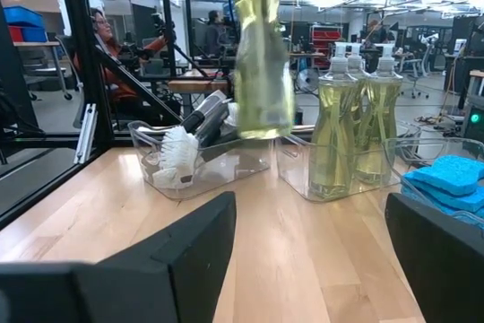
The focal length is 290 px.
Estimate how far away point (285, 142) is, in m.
0.551
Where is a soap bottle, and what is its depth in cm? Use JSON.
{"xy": [332, 152], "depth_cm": 48.3}
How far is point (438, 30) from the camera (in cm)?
411.0
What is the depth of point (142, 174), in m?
0.559
